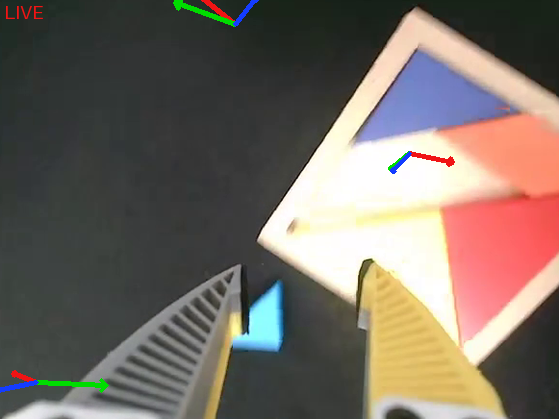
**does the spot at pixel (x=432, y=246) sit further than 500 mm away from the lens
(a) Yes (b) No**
(b)

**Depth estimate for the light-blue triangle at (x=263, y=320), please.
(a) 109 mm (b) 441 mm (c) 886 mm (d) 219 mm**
(d)

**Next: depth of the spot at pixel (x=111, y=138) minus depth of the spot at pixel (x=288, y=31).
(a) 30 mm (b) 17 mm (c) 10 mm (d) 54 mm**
(a)

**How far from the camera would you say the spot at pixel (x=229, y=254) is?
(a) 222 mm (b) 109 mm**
(a)

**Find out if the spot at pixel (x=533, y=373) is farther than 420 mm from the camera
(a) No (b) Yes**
(a)

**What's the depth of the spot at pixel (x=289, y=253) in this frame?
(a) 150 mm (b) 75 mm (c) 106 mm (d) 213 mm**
(d)

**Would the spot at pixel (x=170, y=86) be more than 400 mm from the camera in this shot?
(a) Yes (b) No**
(b)

